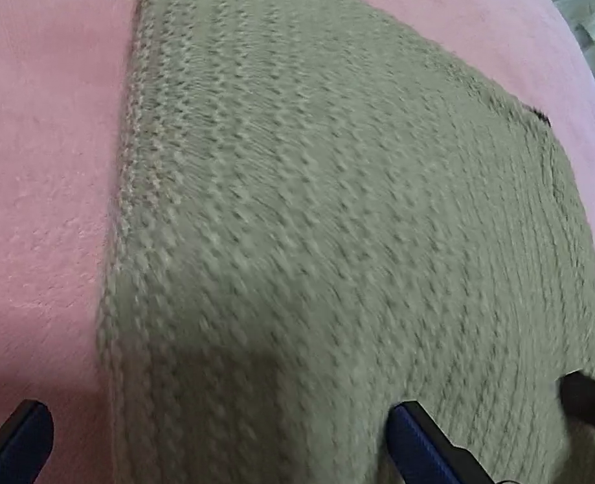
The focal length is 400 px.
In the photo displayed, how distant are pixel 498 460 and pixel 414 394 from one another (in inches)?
2.22

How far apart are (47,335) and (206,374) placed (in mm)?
60

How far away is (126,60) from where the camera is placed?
0.481 feet

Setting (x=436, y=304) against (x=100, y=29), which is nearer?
(x=436, y=304)

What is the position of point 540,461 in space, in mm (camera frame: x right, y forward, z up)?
(115, 134, -89)

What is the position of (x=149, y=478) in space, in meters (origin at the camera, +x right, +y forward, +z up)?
(-0.037, 0.086, -0.062)

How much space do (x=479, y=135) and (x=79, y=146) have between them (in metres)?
0.175

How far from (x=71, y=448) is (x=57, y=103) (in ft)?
0.424

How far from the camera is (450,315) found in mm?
127

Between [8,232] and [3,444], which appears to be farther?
[8,232]

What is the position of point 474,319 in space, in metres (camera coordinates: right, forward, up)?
(0.065, 0.132, -0.025)

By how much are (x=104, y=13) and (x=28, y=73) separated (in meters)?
0.048

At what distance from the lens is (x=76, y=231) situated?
12.2 centimetres

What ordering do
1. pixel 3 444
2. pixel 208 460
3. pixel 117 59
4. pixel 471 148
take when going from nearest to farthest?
pixel 3 444, pixel 208 460, pixel 117 59, pixel 471 148

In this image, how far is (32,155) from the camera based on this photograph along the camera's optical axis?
121 mm

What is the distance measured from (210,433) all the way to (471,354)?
0.303ft

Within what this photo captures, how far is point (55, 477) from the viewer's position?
3.76 inches

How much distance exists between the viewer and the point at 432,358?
0.121m

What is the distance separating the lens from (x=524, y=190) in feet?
0.589

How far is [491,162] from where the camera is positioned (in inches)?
6.76

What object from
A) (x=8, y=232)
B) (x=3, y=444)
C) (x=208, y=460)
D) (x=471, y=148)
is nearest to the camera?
(x=3, y=444)

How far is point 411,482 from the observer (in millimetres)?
92

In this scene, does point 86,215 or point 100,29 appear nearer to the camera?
point 86,215
